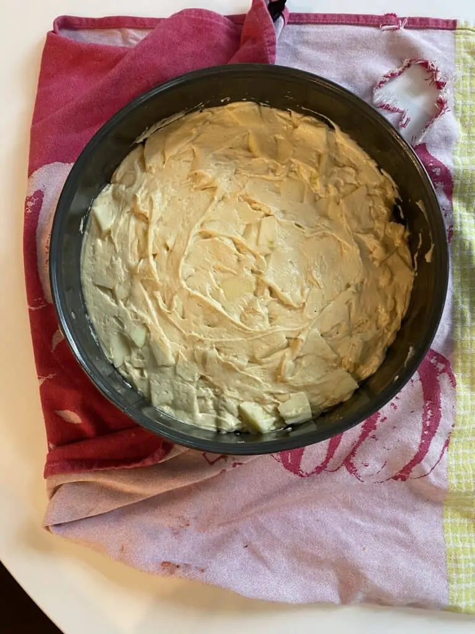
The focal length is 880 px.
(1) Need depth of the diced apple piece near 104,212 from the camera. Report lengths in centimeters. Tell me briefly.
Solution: It's about 61.3 centimetres away.
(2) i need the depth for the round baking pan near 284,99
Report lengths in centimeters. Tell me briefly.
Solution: Maybe 60.9 centimetres.
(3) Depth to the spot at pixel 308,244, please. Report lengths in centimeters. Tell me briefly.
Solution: 62.6 centimetres or so.
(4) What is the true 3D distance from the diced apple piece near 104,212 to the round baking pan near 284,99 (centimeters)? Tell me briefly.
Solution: Around 14.7 centimetres.
